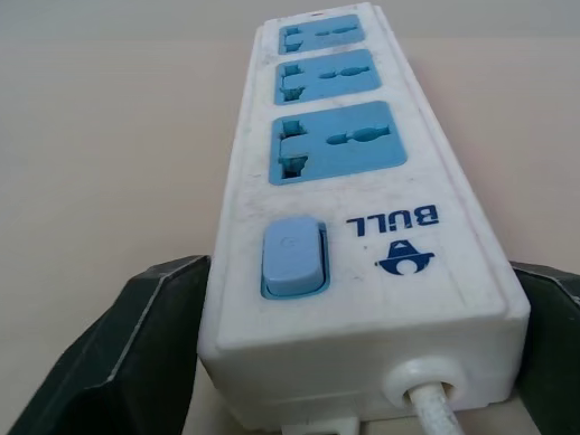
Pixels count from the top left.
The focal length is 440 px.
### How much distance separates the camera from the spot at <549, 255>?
Its depth is about 4.3 in.

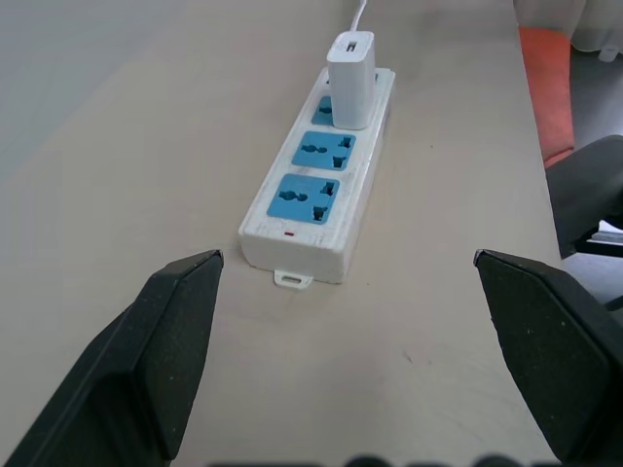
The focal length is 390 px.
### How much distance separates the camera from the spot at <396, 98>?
Its depth is about 12.2 in.

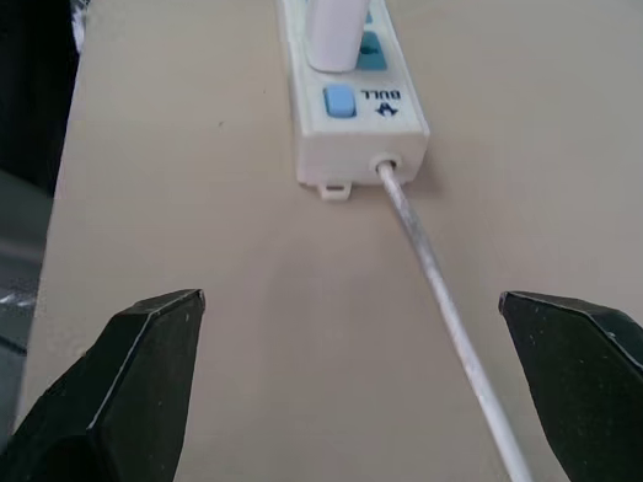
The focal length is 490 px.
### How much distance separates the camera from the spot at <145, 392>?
Its depth is about 2.7 in.

